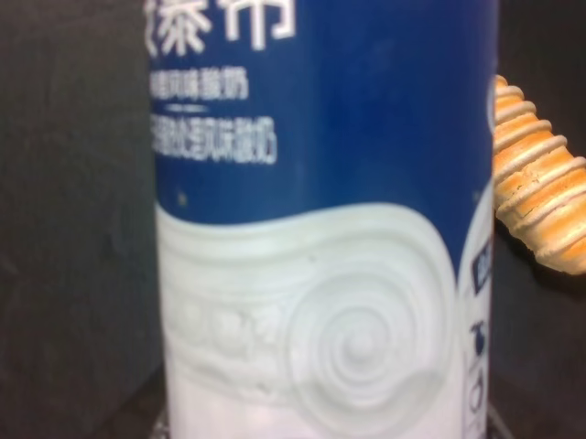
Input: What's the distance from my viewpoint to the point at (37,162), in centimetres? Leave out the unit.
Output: 34.9
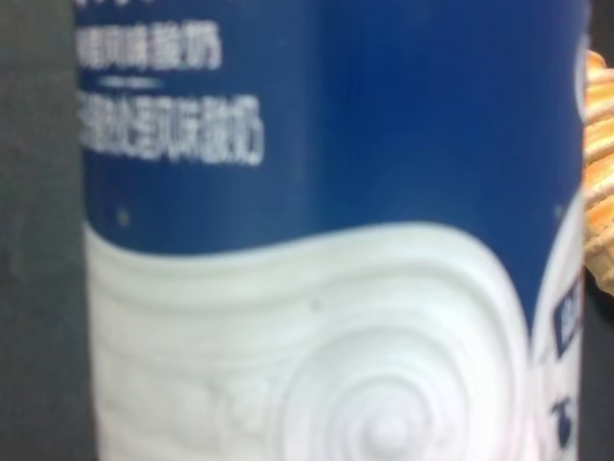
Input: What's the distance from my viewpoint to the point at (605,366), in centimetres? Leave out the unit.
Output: 33.0
